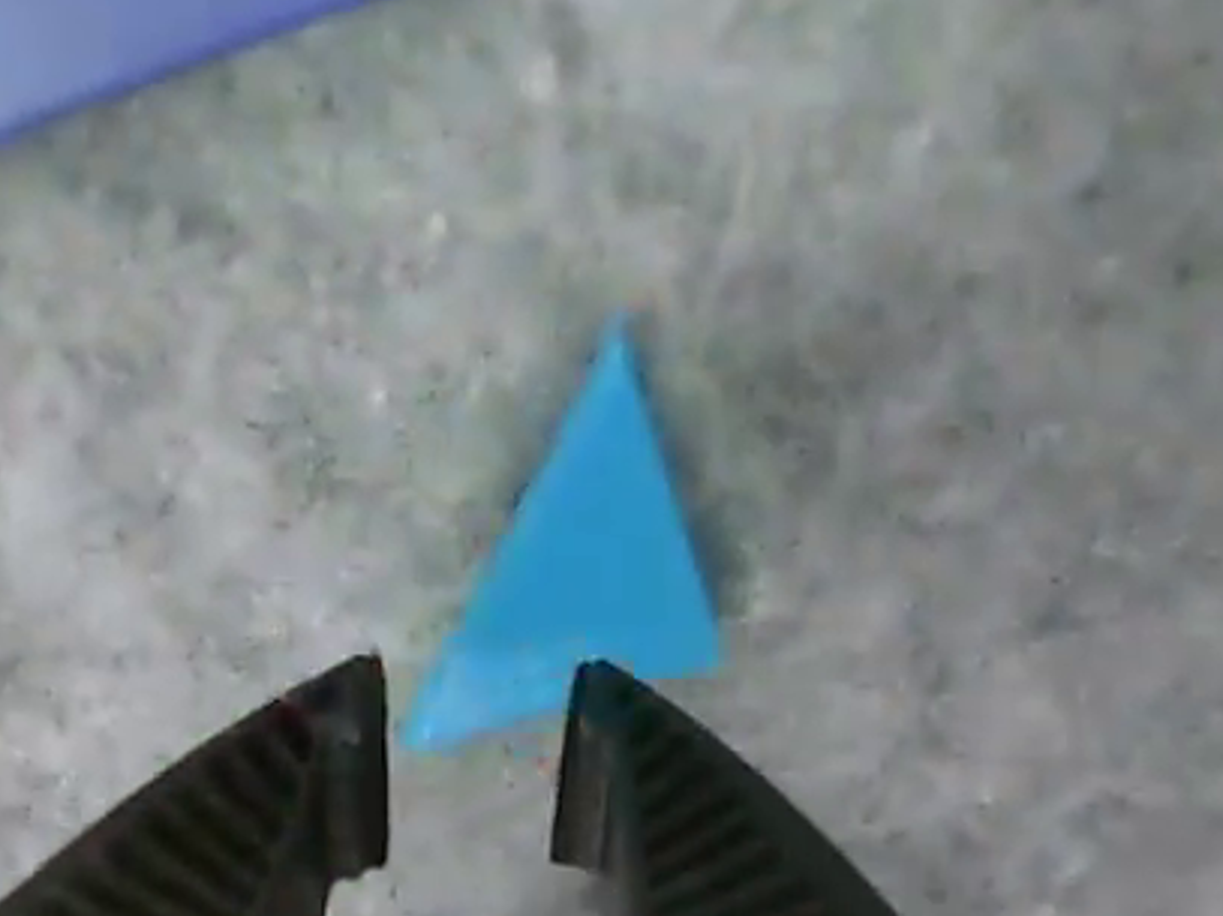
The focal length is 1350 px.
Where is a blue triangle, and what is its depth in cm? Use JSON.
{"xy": [590, 578], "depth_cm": 13.3}
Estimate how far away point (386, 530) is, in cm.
13.9
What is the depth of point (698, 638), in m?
0.135
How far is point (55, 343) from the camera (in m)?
0.130
